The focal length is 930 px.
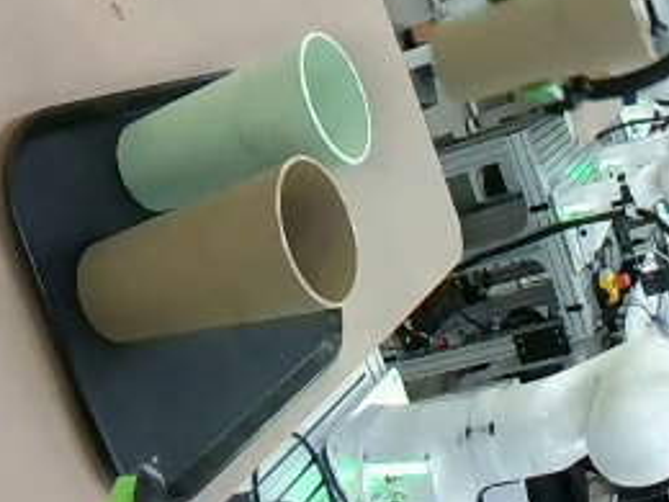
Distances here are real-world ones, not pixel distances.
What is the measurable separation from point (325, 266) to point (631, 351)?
22.34 inches

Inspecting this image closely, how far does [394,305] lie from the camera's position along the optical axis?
978mm

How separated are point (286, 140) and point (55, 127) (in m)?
0.153

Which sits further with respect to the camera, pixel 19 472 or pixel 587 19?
pixel 587 19

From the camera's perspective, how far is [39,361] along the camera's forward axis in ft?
1.731

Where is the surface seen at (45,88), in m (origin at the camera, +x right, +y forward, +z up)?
(-0.190, 0.582, 0.104)

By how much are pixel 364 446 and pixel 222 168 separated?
60.5cm

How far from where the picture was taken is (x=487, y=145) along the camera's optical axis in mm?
2815

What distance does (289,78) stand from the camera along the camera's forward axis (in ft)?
1.810

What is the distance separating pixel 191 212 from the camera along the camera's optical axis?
0.525 m

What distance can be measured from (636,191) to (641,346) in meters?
1.669

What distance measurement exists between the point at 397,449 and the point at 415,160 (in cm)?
35.0

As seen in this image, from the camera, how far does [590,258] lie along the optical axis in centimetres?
267.7

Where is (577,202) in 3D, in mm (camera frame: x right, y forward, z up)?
(736, 2755, 144)

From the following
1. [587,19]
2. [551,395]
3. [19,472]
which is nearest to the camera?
[19,472]

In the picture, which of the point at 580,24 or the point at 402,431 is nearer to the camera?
the point at 580,24

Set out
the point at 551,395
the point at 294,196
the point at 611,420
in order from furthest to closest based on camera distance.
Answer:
1. the point at 551,395
2. the point at 611,420
3. the point at 294,196

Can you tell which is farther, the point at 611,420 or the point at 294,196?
the point at 611,420

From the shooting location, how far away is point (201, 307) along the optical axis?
52.5 centimetres

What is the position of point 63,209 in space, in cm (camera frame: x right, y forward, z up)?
(-17.2, 57.2, 2.5)

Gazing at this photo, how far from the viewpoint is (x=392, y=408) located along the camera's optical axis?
114.6 centimetres

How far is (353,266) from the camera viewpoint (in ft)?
1.799

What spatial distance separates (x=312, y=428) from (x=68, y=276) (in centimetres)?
54.9
